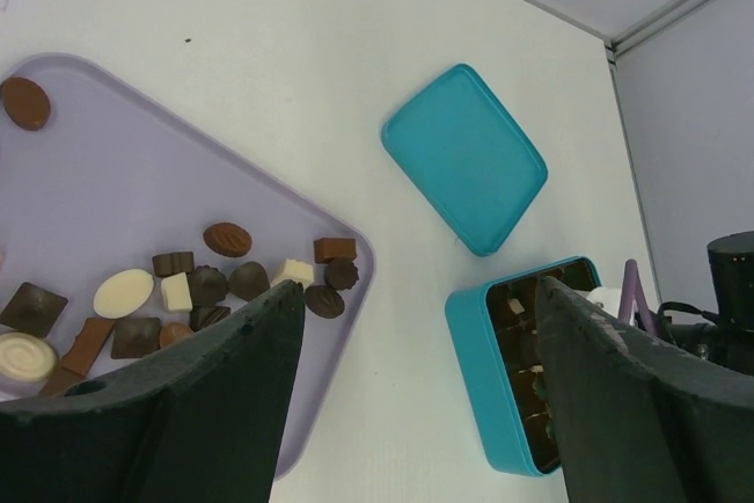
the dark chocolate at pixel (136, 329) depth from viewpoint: 0.331 m
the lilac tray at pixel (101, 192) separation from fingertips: 0.312 m
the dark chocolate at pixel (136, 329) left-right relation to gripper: left
